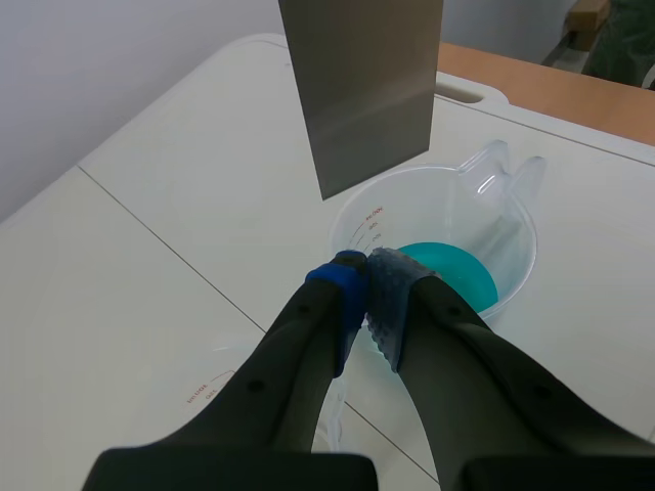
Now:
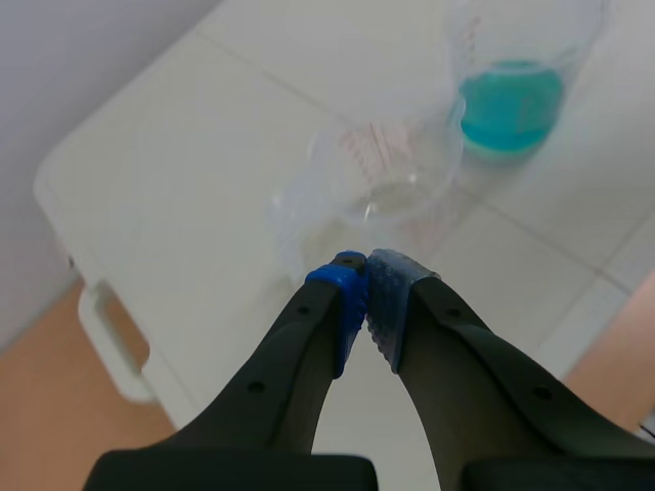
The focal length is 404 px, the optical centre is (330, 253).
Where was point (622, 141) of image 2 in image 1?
[582, 379]
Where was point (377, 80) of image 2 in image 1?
[284, 266]
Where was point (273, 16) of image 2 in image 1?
[177, 173]
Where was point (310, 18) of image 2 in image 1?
[216, 178]
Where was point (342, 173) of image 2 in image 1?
hidden
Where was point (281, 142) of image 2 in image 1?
[166, 350]
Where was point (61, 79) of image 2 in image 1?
out of view
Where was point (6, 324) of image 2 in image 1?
out of view
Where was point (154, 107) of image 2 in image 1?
[26, 287]
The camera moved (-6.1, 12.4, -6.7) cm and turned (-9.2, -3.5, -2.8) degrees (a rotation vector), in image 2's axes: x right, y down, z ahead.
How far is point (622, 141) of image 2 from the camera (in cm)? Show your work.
Same point in image 1: (582, 379)
Lens distortion: small
With the camera's turn undone = (582, 379) rotated by (9.2, 3.5, 2.8) degrees = (602, 327)
Disparity in y = 327 - 141 = 186 px
Pixels from centre = 327 - 253 = 74 px
Depth = (focal length * move down - pixels from centre * move ahead) / disparity = (404 * 12.4 - 74 * (-6.7)) / 186 = (5009.6 - (-495.8)) / 186 = 5505.4 / 186 = 29.6 cm
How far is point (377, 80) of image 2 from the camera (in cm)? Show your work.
Same point in image 1: (284, 266)
Lens distortion: small
With the camera's turn undone = (284, 266) rotated by (9.2, 3.5, 2.8) degrees = (310, 199)
Disparity in y = 199 - 80 = 119 px
Pixels from centre = 199 - 253 = -54 px
Depth = (focal length * move down - pixels from centre * move ahead) / disparity = (404 * 12.4 - (-54) * (-6.7)) / 119 = (5009.6 - 361.8) / 119 = 4647.8 / 119 = 39.1 cm
